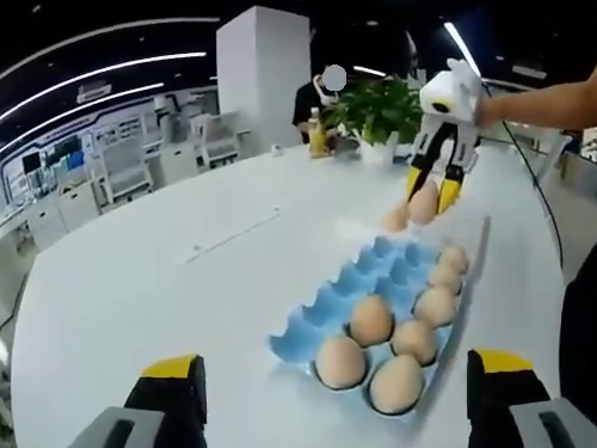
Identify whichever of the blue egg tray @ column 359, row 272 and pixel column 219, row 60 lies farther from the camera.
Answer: Pixel column 219, row 60.
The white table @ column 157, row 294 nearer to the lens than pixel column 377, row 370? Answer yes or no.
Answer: No.
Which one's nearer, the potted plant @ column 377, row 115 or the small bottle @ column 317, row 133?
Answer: The potted plant.
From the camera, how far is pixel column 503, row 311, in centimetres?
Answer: 22.2 cm.
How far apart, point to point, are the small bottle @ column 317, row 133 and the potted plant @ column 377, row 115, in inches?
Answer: 12.3 in.
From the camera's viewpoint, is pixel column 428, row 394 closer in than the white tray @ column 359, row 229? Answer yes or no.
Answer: Yes.
